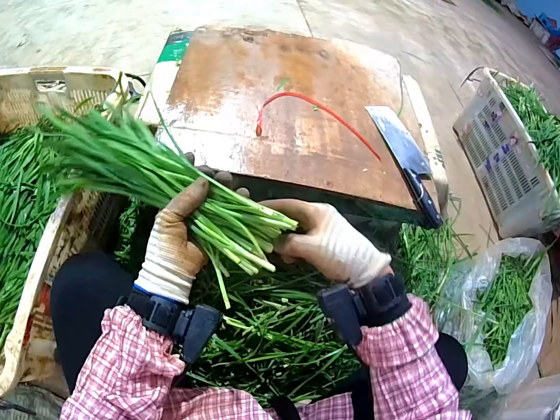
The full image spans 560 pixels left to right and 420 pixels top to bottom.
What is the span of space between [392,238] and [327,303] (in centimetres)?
56.6

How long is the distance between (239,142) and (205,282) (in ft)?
0.981

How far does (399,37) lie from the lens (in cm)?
178.9

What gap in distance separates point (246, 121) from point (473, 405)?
956 mm

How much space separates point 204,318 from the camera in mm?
336

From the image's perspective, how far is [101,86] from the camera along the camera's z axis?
590 mm

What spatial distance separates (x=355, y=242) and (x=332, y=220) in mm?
35

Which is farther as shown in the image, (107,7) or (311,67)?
(107,7)

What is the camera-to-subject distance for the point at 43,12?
1.255 meters

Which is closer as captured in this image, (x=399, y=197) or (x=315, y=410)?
(x=315, y=410)

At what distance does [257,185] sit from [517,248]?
89.9 cm

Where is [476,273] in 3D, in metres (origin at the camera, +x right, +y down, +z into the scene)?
(0.577, 0.162, 0.801)

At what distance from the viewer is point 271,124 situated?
55.5cm

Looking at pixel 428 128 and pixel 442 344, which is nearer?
pixel 442 344

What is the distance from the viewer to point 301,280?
0.609m

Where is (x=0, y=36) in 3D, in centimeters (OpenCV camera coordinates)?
(-151.3, -108.6, 112.3)

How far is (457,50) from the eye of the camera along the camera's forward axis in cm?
209.0

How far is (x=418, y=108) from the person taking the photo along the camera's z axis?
2.413 feet

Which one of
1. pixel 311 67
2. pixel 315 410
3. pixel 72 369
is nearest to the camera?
pixel 72 369

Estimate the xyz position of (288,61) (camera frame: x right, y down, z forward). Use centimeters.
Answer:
(2.8, -32.5, 65.8)

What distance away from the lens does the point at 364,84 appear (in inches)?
27.48

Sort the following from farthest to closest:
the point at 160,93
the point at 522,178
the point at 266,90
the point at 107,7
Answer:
1. the point at 107,7
2. the point at 522,178
3. the point at 266,90
4. the point at 160,93

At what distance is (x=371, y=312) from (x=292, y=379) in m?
0.384
